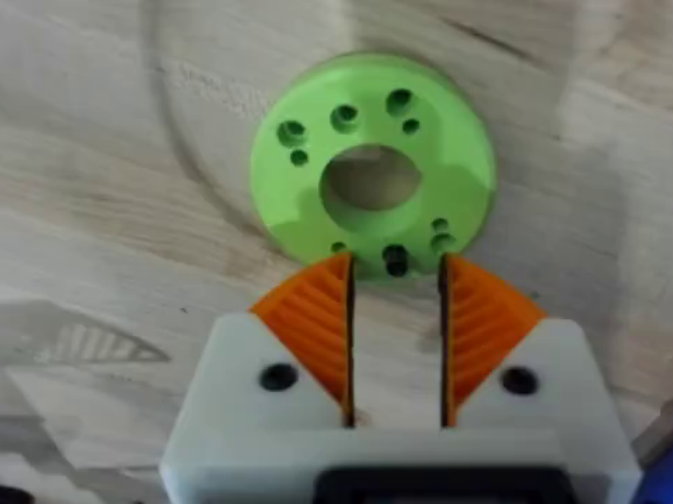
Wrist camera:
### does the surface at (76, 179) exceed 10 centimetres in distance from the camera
Yes.

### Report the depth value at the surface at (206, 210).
22.1 centimetres.

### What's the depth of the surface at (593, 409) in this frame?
10.6 centimetres.

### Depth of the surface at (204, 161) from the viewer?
20.8 centimetres.

